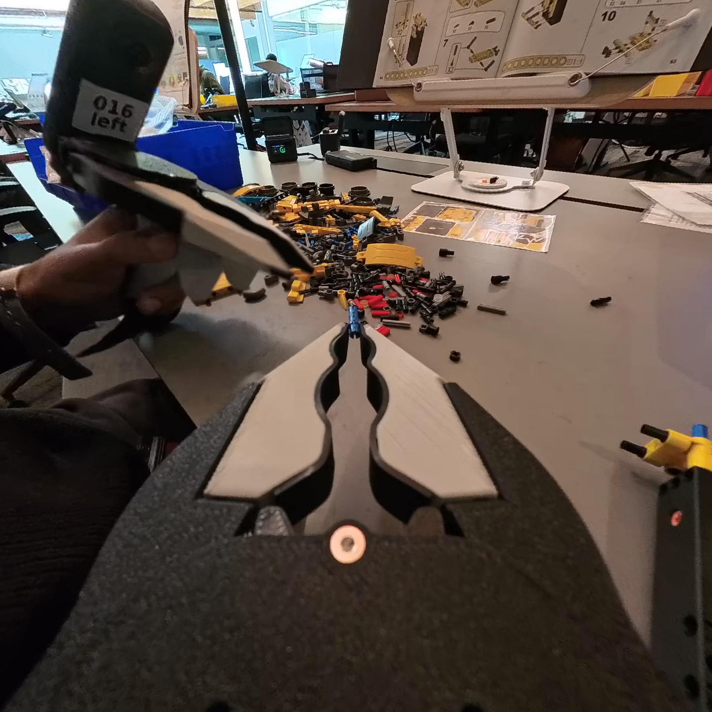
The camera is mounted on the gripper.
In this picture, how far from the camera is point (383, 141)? About 3770 mm.
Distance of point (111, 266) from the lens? Depth: 206 mm.
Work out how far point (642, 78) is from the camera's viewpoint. Roughly 312 mm from the viewpoint.
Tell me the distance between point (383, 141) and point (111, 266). Looks like 4466 mm.
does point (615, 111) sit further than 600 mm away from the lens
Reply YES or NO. YES
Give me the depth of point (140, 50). 178 mm, roughly.
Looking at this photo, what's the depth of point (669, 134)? Point (669, 134) sits about 1327 mm away.
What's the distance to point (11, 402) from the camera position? Roughly 1141 mm.
